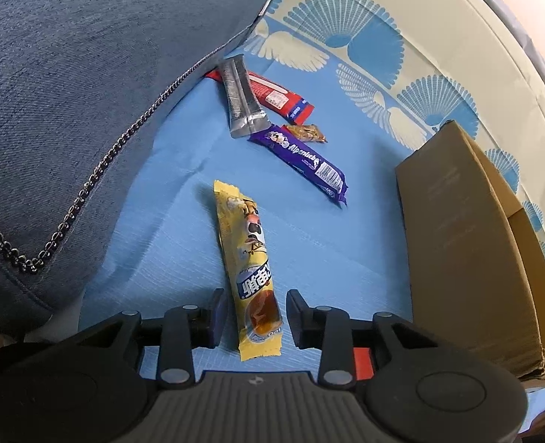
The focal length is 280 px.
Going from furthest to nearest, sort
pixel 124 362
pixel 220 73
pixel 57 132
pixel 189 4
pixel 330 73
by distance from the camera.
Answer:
pixel 330 73
pixel 220 73
pixel 189 4
pixel 57 132
pixel 124 362

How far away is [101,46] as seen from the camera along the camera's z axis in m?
0.087

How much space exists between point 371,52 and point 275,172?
0.445 metres

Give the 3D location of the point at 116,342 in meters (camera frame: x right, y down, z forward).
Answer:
(-0.046, 0.036, 0.067)

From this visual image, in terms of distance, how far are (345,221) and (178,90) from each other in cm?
21.0

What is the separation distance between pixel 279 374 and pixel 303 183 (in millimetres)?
226

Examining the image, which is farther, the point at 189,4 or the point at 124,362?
the point at 189,4

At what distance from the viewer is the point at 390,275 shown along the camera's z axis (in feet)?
0.875

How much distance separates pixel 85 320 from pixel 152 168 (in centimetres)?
12.5

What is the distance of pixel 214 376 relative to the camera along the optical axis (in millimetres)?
59

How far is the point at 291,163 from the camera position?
10.80 inches

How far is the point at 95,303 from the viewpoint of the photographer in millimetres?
130

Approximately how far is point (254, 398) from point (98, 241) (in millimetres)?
133

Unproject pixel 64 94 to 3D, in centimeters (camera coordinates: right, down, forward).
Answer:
(-8.2, -5.2, 7.9)

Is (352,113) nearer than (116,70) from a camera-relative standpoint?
No

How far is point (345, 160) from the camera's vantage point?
1.121 ft

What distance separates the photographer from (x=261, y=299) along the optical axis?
5.77 inches

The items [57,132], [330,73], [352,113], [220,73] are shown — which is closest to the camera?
[57,132]

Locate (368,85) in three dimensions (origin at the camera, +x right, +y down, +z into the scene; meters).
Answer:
(0.214, -0.298, 0.530)

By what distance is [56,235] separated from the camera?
0.322 feet

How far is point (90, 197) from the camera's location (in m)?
0.126

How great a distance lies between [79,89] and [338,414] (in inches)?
5.69
